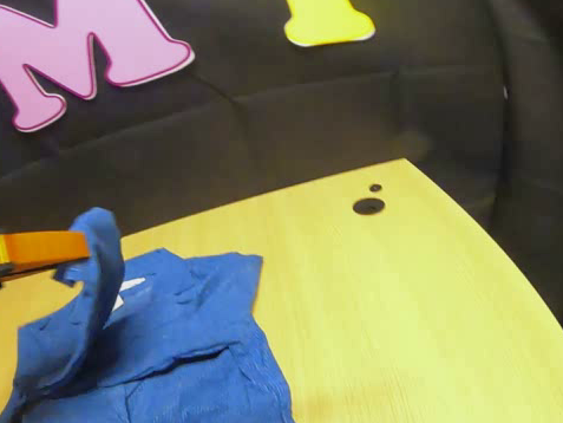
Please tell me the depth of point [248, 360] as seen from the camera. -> 37.8 centimeters.
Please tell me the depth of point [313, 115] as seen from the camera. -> 67.3 centimeters.
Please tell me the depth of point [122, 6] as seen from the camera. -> 48.9 centimeters.
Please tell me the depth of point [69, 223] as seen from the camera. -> 70.7 centimeters.
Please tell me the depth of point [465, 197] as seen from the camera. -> 85.1 centimeters.
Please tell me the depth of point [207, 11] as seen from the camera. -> 52.6 centimeters.
